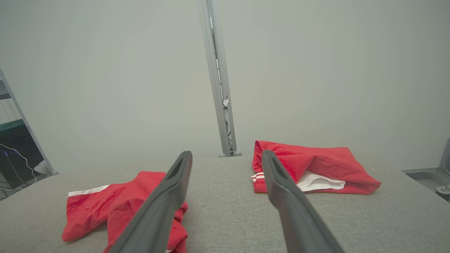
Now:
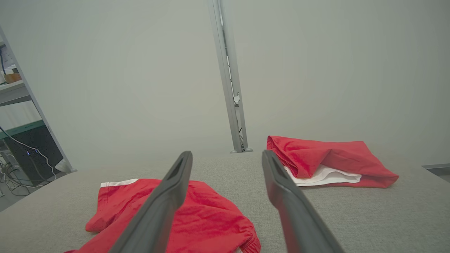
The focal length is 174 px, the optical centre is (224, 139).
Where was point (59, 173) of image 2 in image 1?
[39, 175]
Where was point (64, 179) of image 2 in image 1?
[42, 184]
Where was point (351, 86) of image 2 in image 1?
[336, 92]
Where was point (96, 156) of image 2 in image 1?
[78, 158]
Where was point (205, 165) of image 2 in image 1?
[192, 170]
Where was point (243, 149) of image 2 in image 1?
[232, 153]
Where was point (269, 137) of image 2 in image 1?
[256, 142]
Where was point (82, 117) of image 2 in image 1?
[64, 117]
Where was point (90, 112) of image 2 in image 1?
[73, 112]
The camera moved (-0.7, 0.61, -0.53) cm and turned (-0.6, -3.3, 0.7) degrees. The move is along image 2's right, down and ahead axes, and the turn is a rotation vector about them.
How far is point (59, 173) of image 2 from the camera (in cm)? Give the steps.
Same point in image 1: (39, 175)
Lens distortion: too large to triangulate
Depth ≈ 140.1 cm
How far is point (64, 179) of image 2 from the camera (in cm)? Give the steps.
Same point in image 1: (42, 184)
Lens distortion: too large to triangulate
Depth ≈ 55.5 cm
